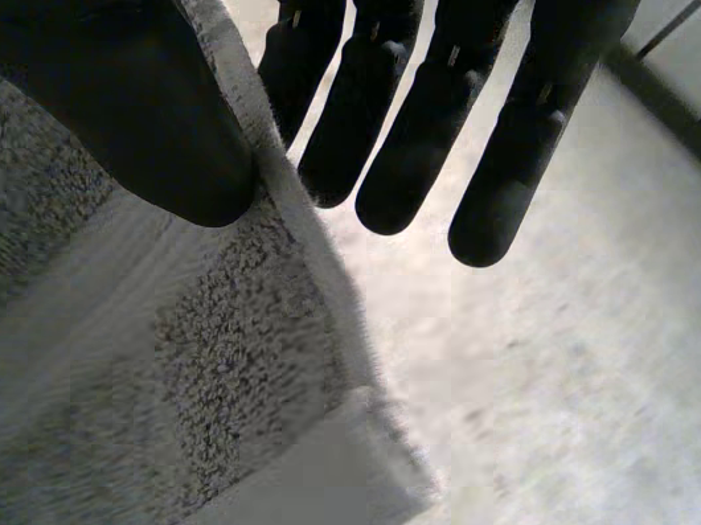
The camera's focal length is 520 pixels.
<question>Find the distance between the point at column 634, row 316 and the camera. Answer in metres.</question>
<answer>From where the picture was taken, the point at column 634, row 316 is about 1.239m away.</answer>
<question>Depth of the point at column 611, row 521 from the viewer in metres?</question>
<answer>The range from the camera to the point at column 611, row 521 is 0.929m.</answer>
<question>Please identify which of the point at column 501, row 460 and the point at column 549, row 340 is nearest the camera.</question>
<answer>Of the point at column 501, row 460 and the point at column 549, row 340, the lower depth value goes to the point at column 501, row 460.</answer>
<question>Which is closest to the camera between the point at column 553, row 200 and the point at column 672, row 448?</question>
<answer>When the point at column 553, row 200 and the point at column 672, row 448 are compared by distance to the camera, the closer is the point at column 672, row 448.</answer>
